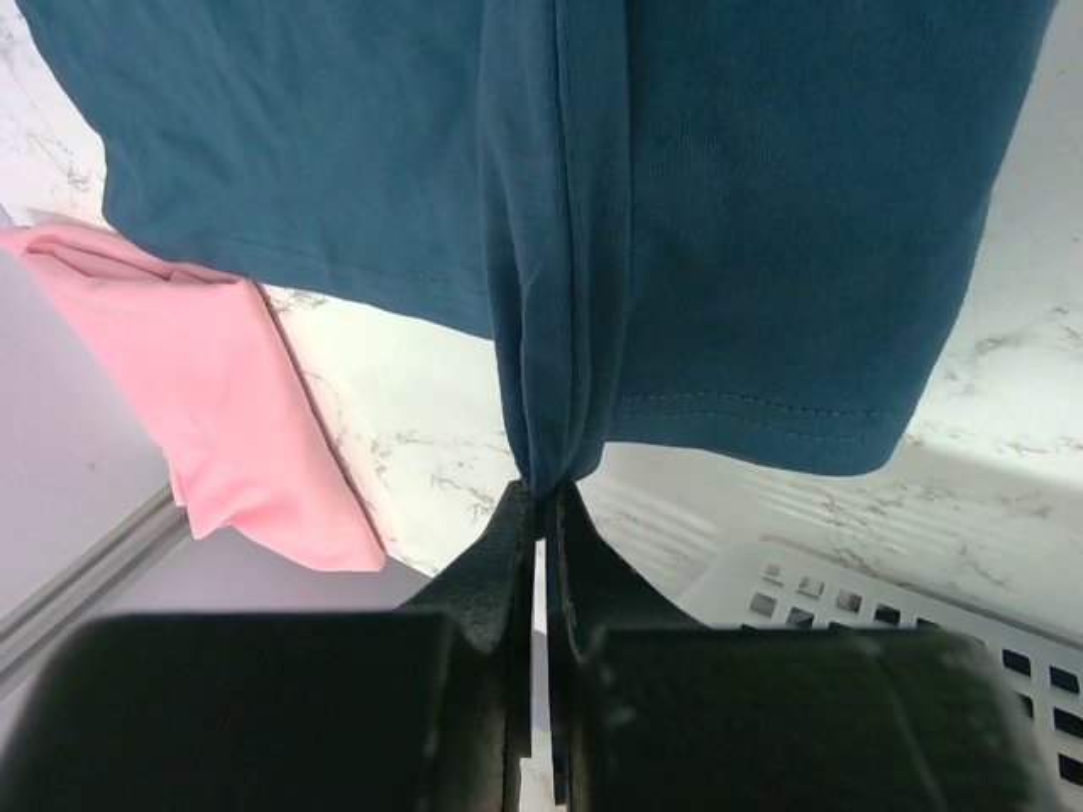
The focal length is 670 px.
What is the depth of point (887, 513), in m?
0.190
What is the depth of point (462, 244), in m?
0.206
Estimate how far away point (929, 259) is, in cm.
13.3
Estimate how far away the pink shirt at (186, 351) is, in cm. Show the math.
Physical size ≈ 22.5 cm
Edge pixels: (107, 233), (332, 571)
Apparent size = sqrt((332 - 107)^2 + (571 - 233)^2) = 406 px
Distance from the camera = focal length * physical size / apparent size = 670 * 22.5 / 406 = 37.1 cm
